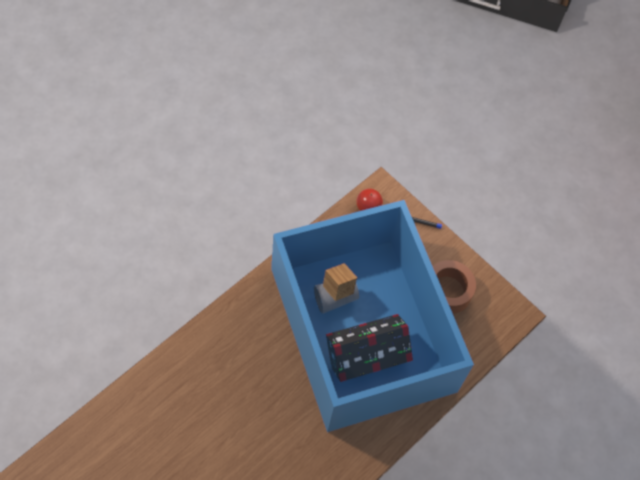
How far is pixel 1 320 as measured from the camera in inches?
115.66

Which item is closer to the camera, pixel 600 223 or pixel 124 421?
pixel 124 421

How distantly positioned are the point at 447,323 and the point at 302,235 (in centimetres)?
36.1

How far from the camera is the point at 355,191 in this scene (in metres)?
2.377

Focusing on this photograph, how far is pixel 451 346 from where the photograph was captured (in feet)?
6.807

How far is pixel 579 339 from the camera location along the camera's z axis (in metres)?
3.039

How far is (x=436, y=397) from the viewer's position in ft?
7.017

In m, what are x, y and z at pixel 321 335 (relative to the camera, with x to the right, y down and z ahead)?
(0.003, 0.211, 2.196)

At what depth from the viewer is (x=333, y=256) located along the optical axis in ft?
7.495

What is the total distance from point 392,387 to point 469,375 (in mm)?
275

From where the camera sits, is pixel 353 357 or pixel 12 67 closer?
pixel 353 357

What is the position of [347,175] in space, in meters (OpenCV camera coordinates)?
(0.090, -0.211, 3.254)

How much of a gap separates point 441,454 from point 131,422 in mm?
1089

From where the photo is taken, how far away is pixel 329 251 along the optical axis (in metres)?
2.253

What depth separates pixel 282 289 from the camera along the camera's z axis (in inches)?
86.10

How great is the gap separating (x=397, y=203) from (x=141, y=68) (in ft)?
5.042

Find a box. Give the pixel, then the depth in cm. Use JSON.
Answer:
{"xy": [369, 347], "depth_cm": 209.6}

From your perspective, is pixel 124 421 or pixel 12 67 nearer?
pixel 124 421
